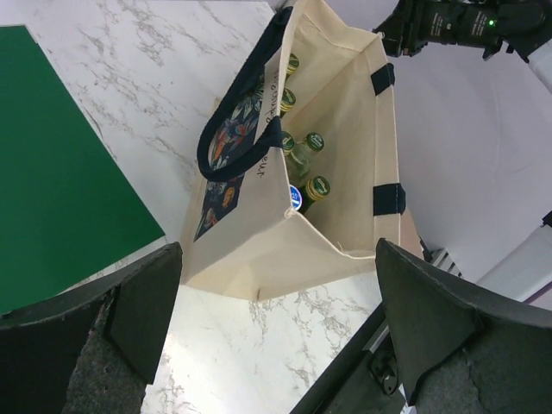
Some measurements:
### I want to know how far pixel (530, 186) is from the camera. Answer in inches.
about 26.2 inches

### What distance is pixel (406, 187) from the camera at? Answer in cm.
about 84.5 centimeters

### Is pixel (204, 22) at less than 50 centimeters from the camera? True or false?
false

